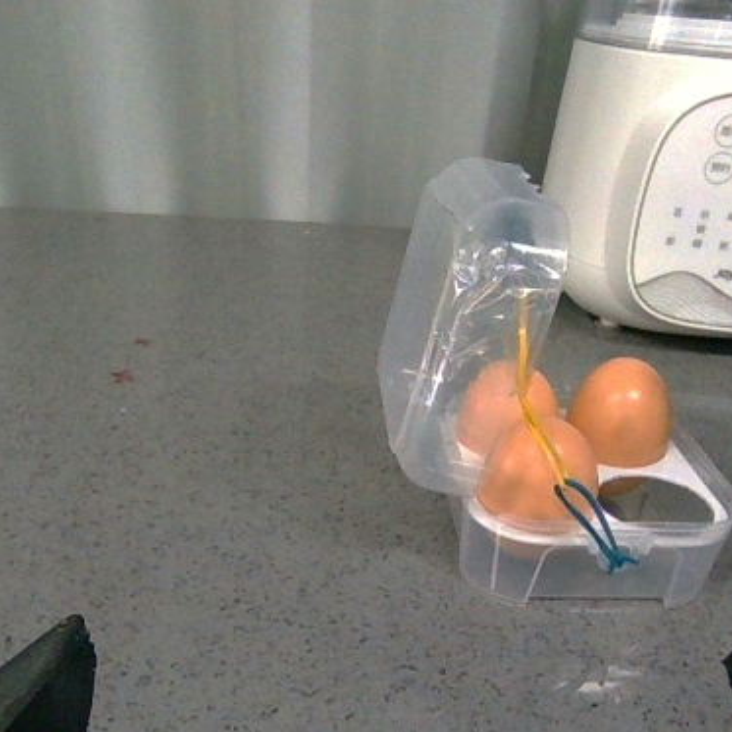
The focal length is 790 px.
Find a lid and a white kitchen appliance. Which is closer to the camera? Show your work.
Lid: at (489, 244), depth ≈ 21.7 cm
White kitchen appliance: at (717, 120), depth ≈ 41.5 cm
Compare the depths: 21.7 < 41.5
Closer: lid
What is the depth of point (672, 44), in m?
0.436
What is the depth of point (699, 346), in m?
0.510
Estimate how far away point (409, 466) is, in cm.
26.2
